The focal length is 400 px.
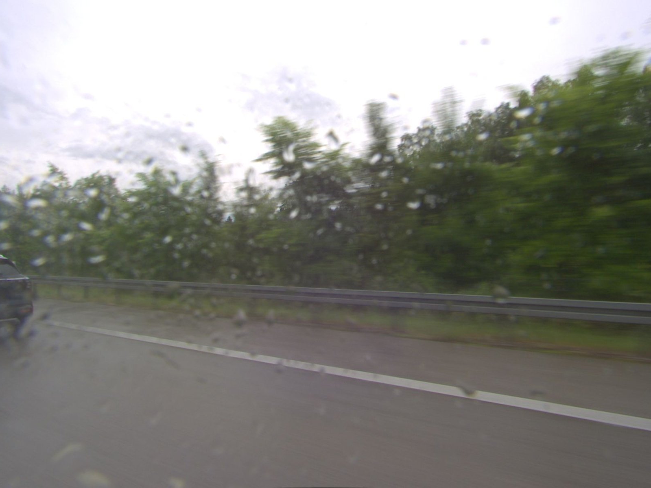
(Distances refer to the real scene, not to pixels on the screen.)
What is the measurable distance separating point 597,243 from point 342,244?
6.32 metres

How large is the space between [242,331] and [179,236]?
915 centimetres

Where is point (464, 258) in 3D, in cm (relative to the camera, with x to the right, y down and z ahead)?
(375, 39, 1085)

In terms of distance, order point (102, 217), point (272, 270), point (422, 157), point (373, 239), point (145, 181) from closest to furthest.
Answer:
point (422, 157)
point (373, 239)
point (272, 270)
point (145, 181)
point (102, 217)

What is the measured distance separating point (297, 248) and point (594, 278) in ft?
24.2

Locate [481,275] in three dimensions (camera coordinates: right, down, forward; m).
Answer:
(3.73, 0.74, 9.62)

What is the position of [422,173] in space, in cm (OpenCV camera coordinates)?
(259, -182, 1070)

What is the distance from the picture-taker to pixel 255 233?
14232 mm

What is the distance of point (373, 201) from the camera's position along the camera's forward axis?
452 inches

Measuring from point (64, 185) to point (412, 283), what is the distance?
21.4 meters

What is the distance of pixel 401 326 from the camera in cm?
802

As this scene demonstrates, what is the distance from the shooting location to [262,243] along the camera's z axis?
12.7 metres

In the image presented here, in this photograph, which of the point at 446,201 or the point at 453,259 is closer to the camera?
the point at 453,259

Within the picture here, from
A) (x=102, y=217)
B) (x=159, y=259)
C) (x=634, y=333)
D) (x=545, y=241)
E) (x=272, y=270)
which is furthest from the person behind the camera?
(x=102, y=217)

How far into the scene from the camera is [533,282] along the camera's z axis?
9.42 m

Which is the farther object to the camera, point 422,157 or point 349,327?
point 422,157

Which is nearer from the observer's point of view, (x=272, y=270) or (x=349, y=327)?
(x=349, y=327)

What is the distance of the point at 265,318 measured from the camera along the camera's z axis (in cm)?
979

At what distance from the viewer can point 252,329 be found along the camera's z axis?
27.0ft

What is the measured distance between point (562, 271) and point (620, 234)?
5.06 feet

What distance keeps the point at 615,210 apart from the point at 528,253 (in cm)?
267

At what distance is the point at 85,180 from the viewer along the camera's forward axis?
21.1m

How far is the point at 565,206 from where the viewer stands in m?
9.66
